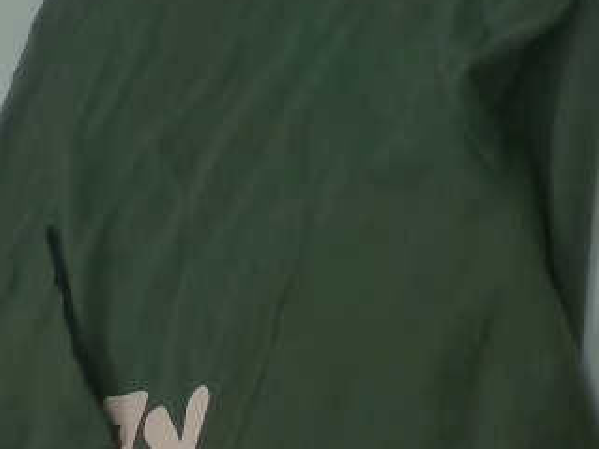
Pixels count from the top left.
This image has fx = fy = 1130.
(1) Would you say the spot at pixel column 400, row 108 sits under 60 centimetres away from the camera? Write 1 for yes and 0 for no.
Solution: 1
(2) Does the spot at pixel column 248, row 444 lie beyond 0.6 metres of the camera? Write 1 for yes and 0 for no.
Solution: 0
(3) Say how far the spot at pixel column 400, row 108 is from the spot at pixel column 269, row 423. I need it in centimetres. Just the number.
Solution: 11.2
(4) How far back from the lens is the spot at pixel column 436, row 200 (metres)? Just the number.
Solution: 0.334
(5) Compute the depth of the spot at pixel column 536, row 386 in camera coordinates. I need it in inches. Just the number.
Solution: 10.7
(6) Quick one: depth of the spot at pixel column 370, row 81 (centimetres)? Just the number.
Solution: 39.8
